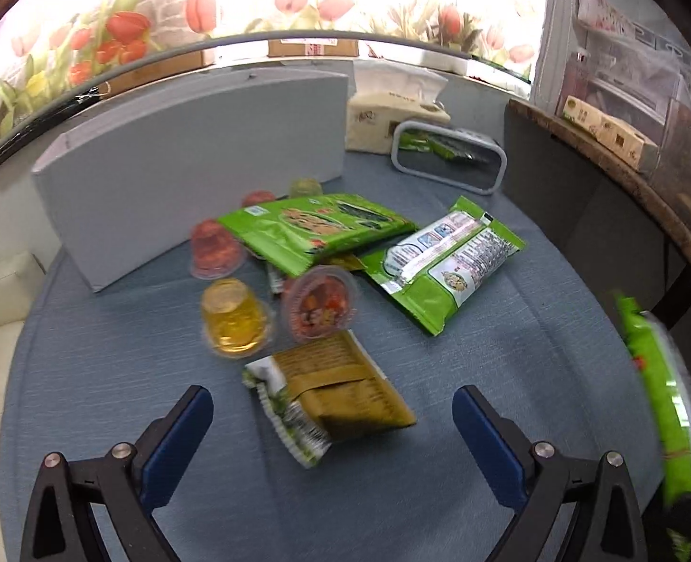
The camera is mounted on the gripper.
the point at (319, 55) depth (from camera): 53.6 centimetres
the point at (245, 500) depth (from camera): 10.3 centimetres
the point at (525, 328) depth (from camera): 18.7 centimetres
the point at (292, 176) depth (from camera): 27.4 centimetres
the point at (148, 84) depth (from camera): 34.1 centimetres
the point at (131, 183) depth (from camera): 16.1 centimetres
